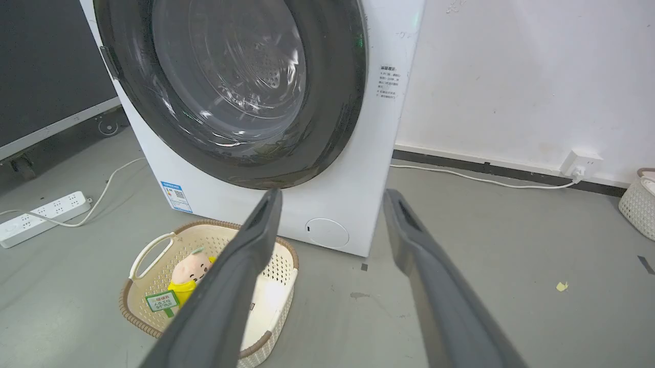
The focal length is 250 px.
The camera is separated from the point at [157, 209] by 31.7 inches.
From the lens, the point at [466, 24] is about 28.5 inches away.
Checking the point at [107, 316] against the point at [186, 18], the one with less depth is the point at [186, 18].
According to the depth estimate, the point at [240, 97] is 20.3 inches from the camera.
